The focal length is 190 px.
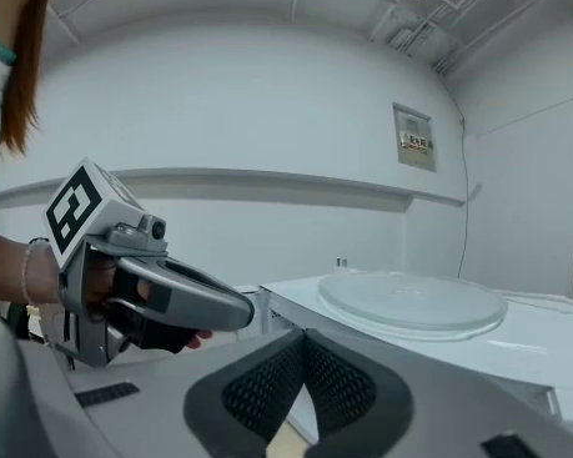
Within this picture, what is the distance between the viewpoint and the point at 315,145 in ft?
3.748

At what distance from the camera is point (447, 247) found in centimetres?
126.3

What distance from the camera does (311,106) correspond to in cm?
114.9

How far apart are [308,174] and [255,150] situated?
0.355m

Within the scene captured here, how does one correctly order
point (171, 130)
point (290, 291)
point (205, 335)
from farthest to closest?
point (171, 130) → point (290, 291) → point (205, 335)

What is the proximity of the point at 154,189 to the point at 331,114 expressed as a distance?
1.306 metres

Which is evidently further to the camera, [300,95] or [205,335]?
[300,95]

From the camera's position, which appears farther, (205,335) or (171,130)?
(171,130)

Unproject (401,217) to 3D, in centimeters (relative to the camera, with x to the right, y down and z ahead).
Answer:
(91.7, -9.8, 134.8)

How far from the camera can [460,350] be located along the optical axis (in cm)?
9.1

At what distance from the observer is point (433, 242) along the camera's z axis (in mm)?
1258

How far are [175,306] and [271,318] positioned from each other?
0.209 meters

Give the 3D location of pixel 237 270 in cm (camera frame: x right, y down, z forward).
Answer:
(-32.0, 26.6, 120.6)

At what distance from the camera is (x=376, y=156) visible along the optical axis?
119.0cm

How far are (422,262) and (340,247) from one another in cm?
70.3

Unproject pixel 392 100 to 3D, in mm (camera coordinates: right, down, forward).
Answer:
(836, -1069, 1233)

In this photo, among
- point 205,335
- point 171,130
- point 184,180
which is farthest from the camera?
point 184,180

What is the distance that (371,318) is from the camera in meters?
0.162

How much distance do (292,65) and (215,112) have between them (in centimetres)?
66.8

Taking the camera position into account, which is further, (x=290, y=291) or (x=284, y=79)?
(x=284, y=79)

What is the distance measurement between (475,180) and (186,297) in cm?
210.0

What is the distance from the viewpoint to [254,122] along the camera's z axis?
1.102 m

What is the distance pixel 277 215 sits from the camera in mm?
1248
